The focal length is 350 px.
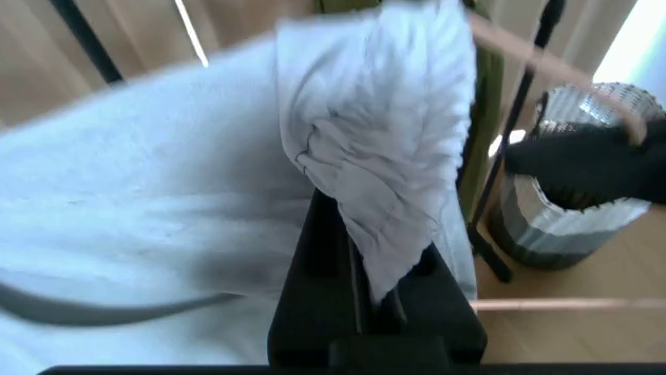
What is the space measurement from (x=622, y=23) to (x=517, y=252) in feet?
2.660

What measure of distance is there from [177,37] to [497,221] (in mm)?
1021

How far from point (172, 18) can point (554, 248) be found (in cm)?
106.9

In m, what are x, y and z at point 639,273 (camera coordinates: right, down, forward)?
(0.913, 0.255, 1.015)

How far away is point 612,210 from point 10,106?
1254 millimetres

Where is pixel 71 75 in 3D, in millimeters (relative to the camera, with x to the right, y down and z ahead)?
(-451, -193, 581)

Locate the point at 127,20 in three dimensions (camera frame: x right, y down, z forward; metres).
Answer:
(-0.338, -0.275, 0.556)

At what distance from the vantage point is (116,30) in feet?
1.837

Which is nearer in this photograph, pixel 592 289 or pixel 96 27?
pixel 96 27

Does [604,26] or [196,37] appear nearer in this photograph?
[196,37]

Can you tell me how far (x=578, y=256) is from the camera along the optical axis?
3.196ft

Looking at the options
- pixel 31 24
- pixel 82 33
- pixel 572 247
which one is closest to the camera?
pixel 82 33

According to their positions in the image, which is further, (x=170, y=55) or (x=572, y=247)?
(x=572, y=247)

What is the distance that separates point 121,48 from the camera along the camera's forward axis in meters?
0.583

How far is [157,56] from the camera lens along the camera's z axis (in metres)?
0.611

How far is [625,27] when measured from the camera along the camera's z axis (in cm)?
111.8

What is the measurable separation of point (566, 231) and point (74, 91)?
111.6 cm

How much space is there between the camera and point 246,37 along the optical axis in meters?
0.651

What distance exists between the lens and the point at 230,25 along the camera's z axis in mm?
622

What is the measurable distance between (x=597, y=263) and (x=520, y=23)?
2.475ft

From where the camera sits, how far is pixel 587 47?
3.626ft

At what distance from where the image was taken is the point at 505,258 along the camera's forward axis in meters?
1.112

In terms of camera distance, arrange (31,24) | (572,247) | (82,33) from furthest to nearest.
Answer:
(572,247), (31,24), (82,33)
